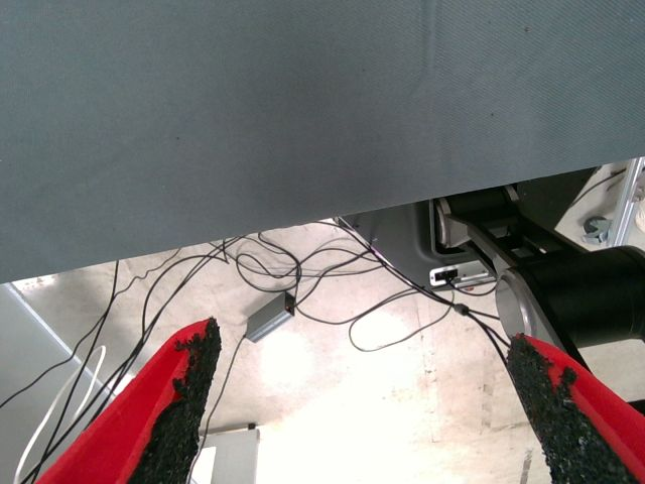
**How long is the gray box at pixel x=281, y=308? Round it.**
0.23m.

